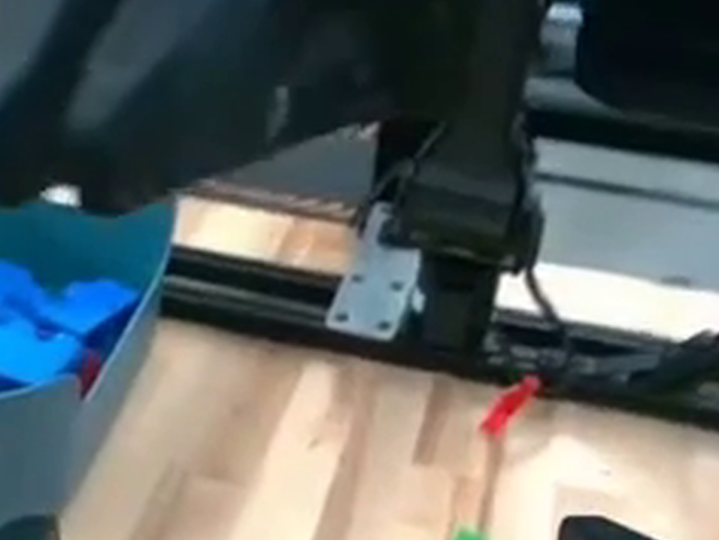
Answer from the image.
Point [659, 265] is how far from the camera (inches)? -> Roughly 102.0 in from the viewpoint.
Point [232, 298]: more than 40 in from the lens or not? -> No
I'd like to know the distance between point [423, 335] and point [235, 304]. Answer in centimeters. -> Approximately 13.7 cm.
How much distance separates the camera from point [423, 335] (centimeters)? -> Around 70.3 cm.
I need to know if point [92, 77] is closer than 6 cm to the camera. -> No
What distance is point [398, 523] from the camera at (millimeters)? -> Somewhere near 572 mm.
